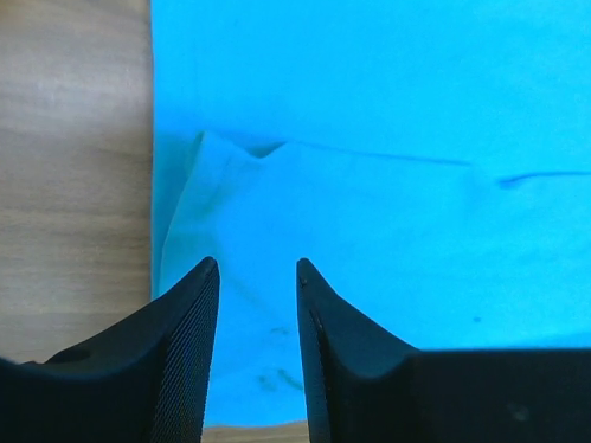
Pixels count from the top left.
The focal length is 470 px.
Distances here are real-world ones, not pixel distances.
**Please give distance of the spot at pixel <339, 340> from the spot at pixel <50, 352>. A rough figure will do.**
approx. 6 inches

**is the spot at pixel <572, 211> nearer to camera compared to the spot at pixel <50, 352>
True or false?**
false

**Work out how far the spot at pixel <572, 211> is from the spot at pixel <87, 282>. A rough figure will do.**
approx. 10 inches

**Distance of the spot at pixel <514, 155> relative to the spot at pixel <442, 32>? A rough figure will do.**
approx. 3 inches

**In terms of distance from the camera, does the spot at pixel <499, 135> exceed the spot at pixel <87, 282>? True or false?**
true

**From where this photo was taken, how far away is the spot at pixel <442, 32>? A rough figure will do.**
approx. 8 inches

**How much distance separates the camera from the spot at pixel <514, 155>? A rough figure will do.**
approx. 9 inches

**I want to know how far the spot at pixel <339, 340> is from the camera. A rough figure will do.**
approx. 3 inches

